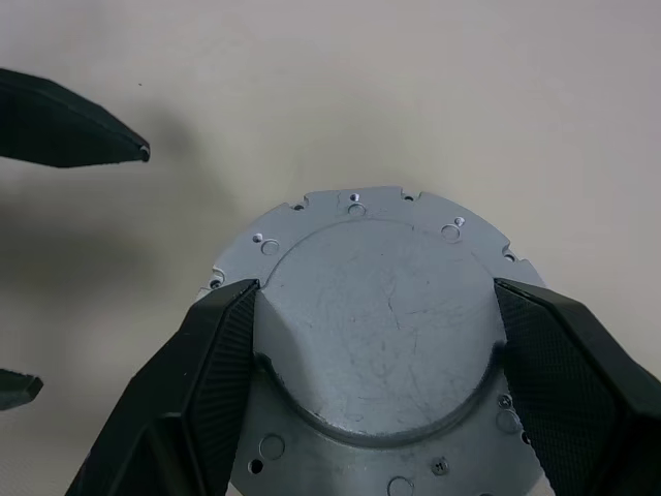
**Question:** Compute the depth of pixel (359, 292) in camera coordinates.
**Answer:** 9.6 centimeters

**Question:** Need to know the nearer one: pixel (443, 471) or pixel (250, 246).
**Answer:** pixel (443, 471)

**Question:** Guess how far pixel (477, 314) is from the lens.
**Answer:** 9.2 centimeters

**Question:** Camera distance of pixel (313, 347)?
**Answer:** 8.9 centimeters

